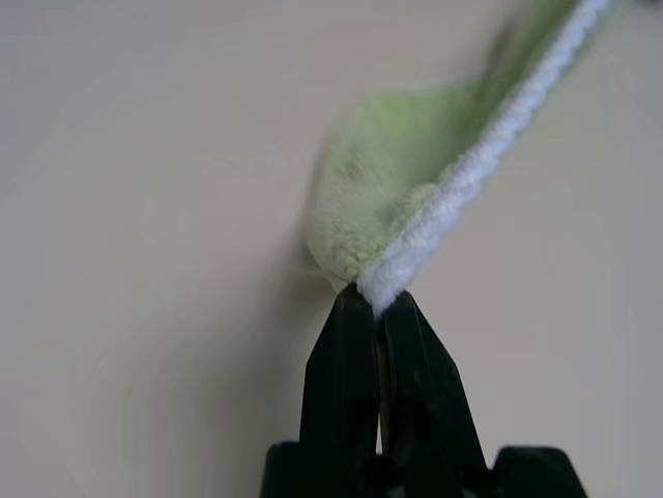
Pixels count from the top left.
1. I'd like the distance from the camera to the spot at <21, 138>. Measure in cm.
34.1 cm
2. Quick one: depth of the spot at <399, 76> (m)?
0.350 m
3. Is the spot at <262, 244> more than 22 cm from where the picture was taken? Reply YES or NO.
YES
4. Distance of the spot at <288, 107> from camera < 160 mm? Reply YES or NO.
NO
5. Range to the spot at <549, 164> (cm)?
29.4 cm
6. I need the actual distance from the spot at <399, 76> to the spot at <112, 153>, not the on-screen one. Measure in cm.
24.8 cm
